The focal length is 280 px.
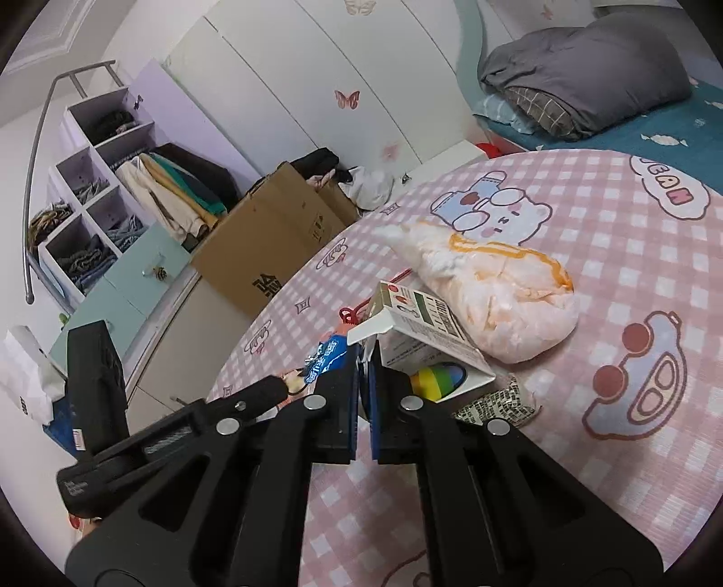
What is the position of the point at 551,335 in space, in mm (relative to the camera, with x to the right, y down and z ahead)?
(83, 25, 101)

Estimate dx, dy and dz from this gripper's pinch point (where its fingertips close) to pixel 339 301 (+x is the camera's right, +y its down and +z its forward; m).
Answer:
(-0.023, -0.014, 0.134)

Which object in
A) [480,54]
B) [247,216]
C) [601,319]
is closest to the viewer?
[601,319]

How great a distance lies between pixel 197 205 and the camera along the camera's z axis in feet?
3.304

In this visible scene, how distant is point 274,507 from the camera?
1.59 inches

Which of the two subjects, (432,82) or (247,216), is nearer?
(247,216)

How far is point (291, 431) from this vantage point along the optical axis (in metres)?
0.065

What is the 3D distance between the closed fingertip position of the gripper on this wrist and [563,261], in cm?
12.7

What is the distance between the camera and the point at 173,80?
37.44 inches

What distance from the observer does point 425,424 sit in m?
0.068

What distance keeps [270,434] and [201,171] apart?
4.577ft

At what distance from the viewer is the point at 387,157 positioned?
1.317 metres

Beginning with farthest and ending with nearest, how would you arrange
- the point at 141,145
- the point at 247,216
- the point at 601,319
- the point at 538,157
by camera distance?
1. the point at 141,145
2. the point at 247,216
3. the point at 538,157
4. the point at 601,319

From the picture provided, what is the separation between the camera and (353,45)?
0.956 m

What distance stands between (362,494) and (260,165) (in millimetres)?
1531

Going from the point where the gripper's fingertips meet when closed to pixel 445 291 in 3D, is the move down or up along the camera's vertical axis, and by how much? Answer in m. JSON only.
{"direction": "up", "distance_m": 0.029}

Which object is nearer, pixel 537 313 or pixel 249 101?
pixel 537 313

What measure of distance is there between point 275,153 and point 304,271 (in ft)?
3.922

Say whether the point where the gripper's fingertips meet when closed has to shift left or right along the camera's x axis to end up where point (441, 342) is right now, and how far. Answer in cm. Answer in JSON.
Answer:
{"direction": "right", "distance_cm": 3.1}

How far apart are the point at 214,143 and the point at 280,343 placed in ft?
4.578

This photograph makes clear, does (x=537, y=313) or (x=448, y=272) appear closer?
(x=537, y=313)

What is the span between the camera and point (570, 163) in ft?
0.582

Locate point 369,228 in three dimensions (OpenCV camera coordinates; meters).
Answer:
(0.008, -0.060, 0.336)

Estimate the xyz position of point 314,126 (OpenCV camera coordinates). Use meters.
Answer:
(-0.242, -0.753, 1.224)

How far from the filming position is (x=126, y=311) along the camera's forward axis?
70.0 cm

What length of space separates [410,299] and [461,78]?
1.362 metres

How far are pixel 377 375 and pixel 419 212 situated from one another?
223mm
